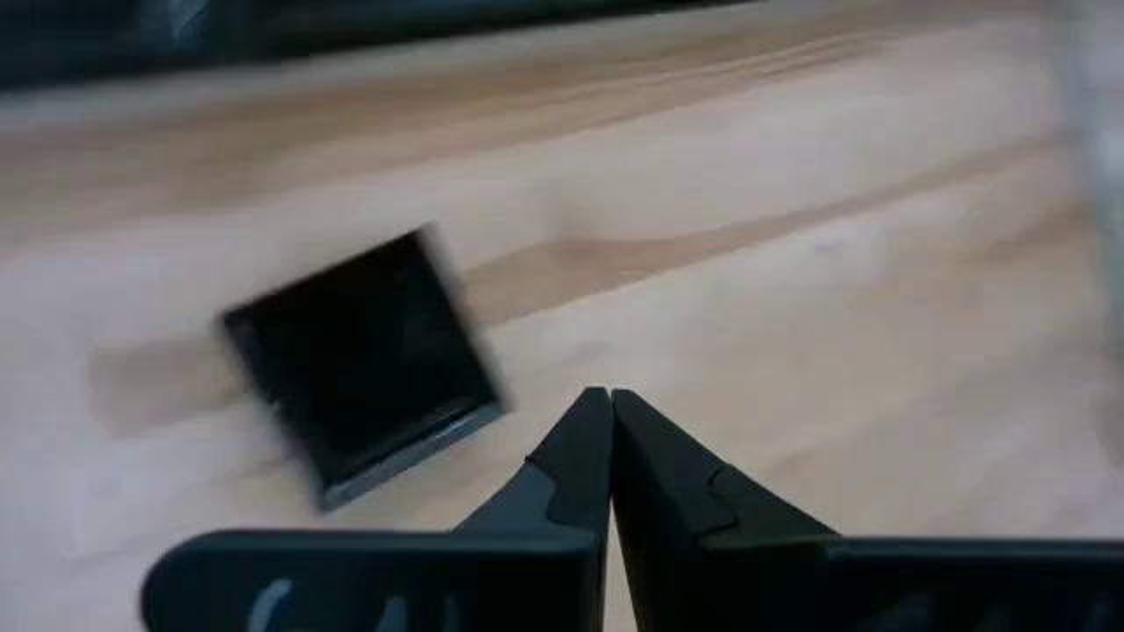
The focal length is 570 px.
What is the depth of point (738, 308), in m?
0.232
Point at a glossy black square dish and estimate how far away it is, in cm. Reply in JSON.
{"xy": [357, 351], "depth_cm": 17.0}
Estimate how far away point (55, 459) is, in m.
0.153
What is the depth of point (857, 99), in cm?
26.0
